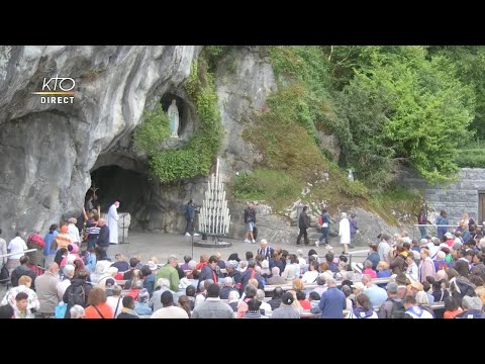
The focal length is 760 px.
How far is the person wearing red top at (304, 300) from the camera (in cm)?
1026.6
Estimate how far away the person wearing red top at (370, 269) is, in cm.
1314.8
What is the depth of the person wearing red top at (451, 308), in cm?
939.1
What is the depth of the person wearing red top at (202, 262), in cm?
1290.2
